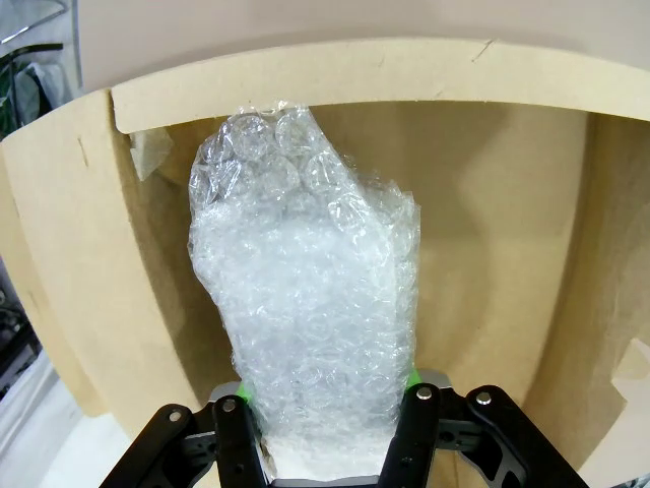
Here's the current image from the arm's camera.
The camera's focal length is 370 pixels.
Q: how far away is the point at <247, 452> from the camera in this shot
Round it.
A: The point at <247, 452> appears at a camera distance of 8 centimetres.
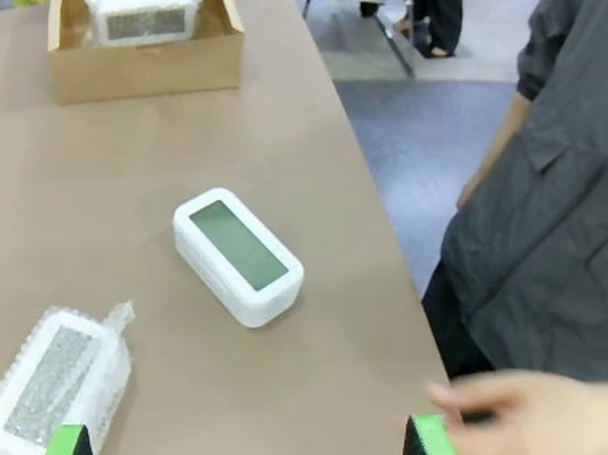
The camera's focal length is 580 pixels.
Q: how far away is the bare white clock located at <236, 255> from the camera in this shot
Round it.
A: The bare white clock located at <236, 255> appears at a camera distance of 54 centimetres.
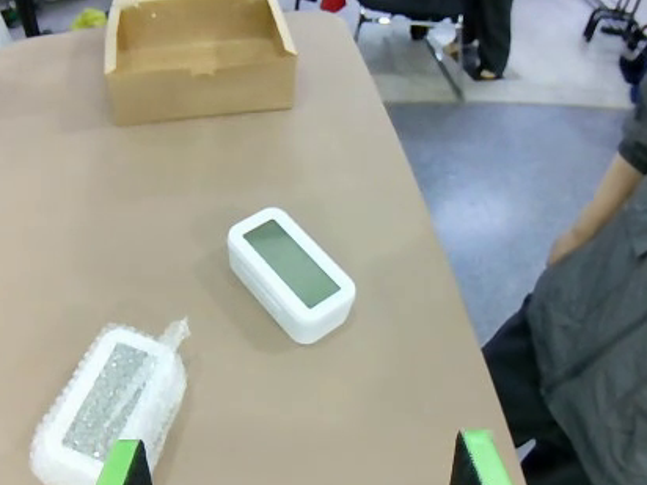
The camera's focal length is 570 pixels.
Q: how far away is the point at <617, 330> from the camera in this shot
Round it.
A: The point at <617, 330> appears at a camera distance of 54 centimetres.
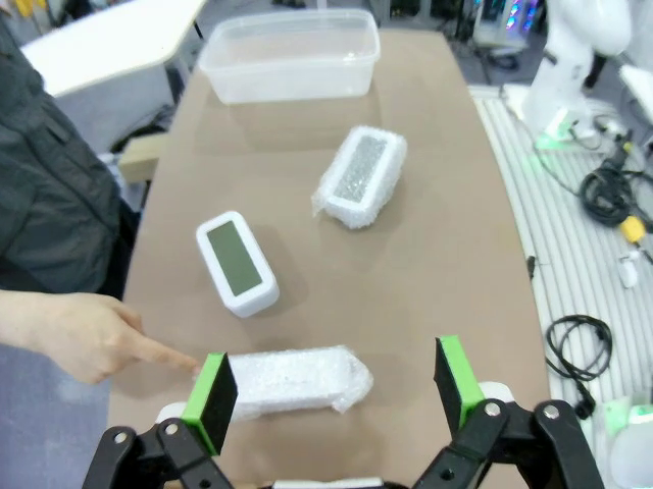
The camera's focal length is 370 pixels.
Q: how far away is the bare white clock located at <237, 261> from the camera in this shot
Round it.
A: The bare white clock located at <237, 261> appears at a camera distance of 46 centimetres.
